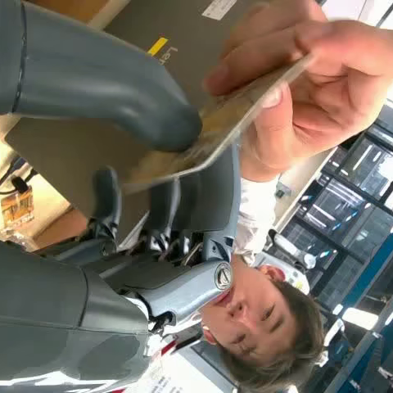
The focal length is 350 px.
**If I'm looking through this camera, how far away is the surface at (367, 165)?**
4.94 meters

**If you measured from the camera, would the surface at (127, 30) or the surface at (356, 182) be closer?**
the surface at (127, 30)

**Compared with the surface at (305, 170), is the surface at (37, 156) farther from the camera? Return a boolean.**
false

